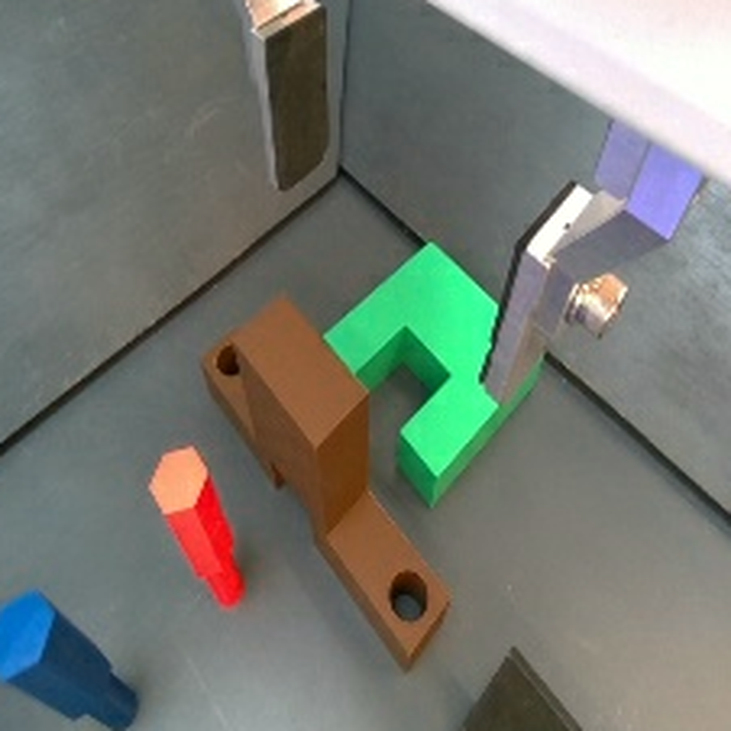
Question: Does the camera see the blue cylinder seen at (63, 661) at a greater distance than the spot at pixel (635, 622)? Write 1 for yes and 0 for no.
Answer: 0

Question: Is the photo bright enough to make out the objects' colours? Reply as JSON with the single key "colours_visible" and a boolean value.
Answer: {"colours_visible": true}

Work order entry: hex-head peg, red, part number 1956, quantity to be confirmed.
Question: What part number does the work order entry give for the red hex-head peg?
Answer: The part number given is 1956.

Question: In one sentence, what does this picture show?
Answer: It shows a robot gripper's view of brown, green, red and blue parts on a grey surface between grey walls.

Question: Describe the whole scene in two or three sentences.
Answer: Several brightly coloured parts sit on a grey surface bounded by grey walls, including a brown bracket-like piece with holes, a green block with a notch, a red peg and a blue peg. Metal gripper fingers reach into the view from above, and a white part covers the upper right corner.

